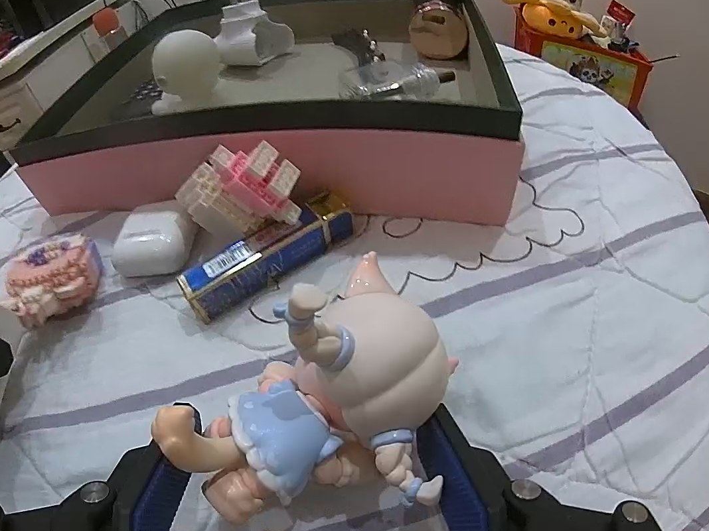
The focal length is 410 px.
### Would you say the blue dress is wider than 1.9 inches?
[A] Yes
[B] No
[B] No

### How much distance separates the camera from the blue dress?
[A] 1.8 inches
[B] 7.5 inches
[C] 3.7 inches
[D] 15.3 inches
[C] 3.7 inches

### Length of the straight line joining the pink-haired doll at [338, 417] and the blue dress at [282, 438]?
0.6 inches.

